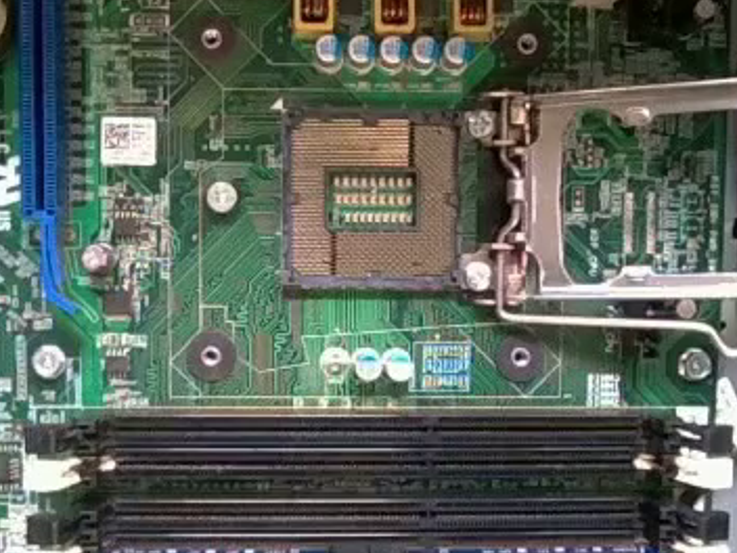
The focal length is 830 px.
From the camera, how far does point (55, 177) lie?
0.607 ft

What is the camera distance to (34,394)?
0.193 meters

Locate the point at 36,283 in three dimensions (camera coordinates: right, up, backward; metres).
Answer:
(-0.080, -0.002, -0.194)

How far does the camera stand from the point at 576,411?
0.668ft

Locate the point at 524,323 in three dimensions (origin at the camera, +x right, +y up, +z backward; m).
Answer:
(0.038, -0.012, -0.205)

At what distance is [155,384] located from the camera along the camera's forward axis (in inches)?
7.72

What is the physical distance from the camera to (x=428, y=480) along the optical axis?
0.650 ft

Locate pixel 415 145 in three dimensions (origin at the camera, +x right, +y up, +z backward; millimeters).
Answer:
(11, 31, -201)

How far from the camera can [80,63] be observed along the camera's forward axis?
196mm

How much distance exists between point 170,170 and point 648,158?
0.378ft

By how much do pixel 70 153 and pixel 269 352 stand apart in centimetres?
6.7

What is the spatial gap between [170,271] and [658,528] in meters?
0.132

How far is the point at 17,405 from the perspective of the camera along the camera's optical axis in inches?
7.60

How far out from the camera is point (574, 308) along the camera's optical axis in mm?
206

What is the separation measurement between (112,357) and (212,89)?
2.69 inches

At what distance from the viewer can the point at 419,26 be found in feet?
0.664

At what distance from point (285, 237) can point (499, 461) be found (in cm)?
7.4

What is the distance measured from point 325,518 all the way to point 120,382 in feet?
0.195
